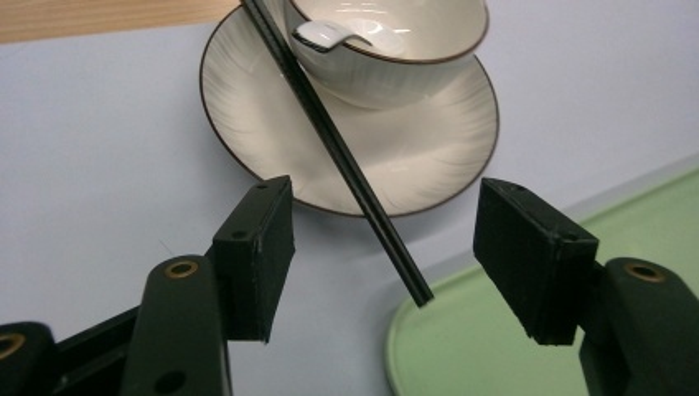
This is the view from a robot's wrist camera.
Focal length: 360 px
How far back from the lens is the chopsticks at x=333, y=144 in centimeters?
18.6
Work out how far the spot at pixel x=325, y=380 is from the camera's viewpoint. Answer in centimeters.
17.2
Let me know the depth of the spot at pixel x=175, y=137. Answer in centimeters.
21.5
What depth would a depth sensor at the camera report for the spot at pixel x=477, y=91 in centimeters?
23.9
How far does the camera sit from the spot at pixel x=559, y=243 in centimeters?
7.1
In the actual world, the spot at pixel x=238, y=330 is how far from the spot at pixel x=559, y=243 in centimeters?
6.9
